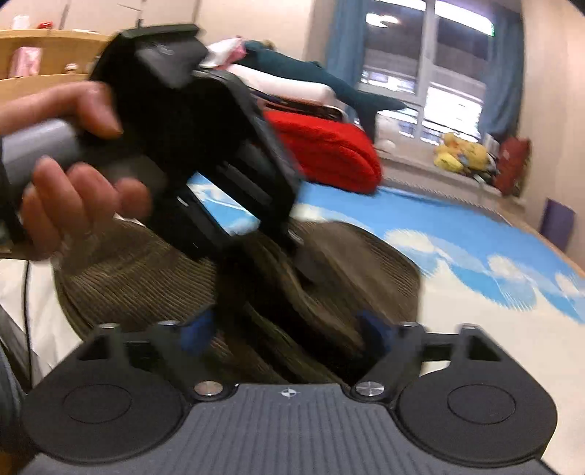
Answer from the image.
Find which of the folded red blanket at (329, 150) and the spot at pixel (457, 105) lies farther from the camera.
A: the spot at pixel (457, 105)
B: the folded red blanket at (329, 150)
A: the spot at pixel (457, 105)
Find which of the spot at pixel (230, 67) and the spot at pixel (432, 386) lies farther from the camera.
A: the spot at pixel (230, 67)
B: the spot at pixel (432, 386)
A: the spot at pixel (230, 67)
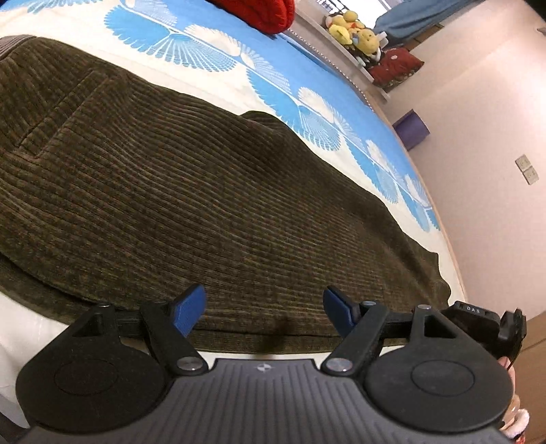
Find which of the spot at pixel (232, 152) and the spot at pixel (349, 252) lies farther from the camera.
A: the spot at pixel (349, 252)
B: the spot at pixel (232, 152)
A: the spot at pixel (349, 252)
Find which of the spot at pixel (287, 260) and the spot at pixel (342, 272) lies farther from the camera.
A: the spot at pixel (342, 272)
B: the spot at pixel (287, 260)
A: the spot at pixel (342, 272)
